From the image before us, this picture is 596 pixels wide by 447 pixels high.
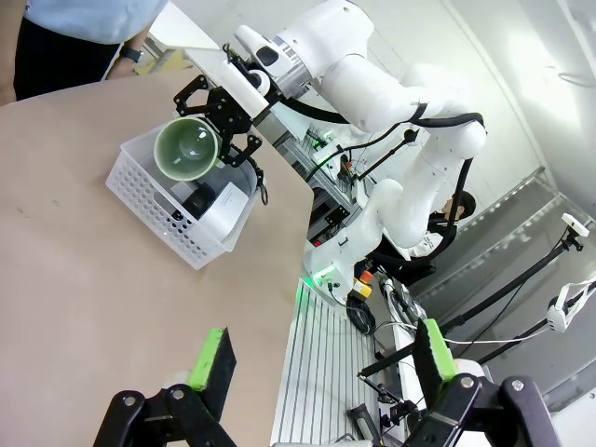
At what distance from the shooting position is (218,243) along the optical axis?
1.495 ft

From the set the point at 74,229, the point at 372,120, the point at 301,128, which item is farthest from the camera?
the point at 301,128

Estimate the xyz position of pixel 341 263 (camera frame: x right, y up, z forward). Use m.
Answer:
(0.136, -0.109, 1.058)

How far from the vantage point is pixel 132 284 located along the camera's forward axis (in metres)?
0.387

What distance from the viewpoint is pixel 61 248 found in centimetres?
32.7

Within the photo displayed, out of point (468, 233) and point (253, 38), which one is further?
point (468, 233)

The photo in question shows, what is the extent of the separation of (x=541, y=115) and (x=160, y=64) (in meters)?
3.178

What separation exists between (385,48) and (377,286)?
97.66 inches

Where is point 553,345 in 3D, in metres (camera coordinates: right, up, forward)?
(2.023, -0.929, 2.015)

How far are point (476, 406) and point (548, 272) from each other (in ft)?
11.359

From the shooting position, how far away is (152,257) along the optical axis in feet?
1.442

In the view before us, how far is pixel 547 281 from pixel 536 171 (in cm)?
131.9

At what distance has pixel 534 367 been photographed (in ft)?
6.695

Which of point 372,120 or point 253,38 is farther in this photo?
point 372,120

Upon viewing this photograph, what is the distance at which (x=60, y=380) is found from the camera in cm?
24.2

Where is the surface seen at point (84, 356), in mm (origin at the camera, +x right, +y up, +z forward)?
(-218, -130, 280)

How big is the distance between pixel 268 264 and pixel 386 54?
9.533ft

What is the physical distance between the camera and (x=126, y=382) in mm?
301

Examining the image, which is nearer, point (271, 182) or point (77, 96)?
point (77, 96)

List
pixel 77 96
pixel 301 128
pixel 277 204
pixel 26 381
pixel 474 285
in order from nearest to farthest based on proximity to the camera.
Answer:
1. pixel 26 381
2. pixel 77 96
3. pixel 277 204
4. pixel 301 128
5. pixel 474 285

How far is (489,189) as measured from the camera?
3.347 meters

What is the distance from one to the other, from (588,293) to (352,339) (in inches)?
44.27

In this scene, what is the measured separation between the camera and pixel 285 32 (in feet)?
1.362
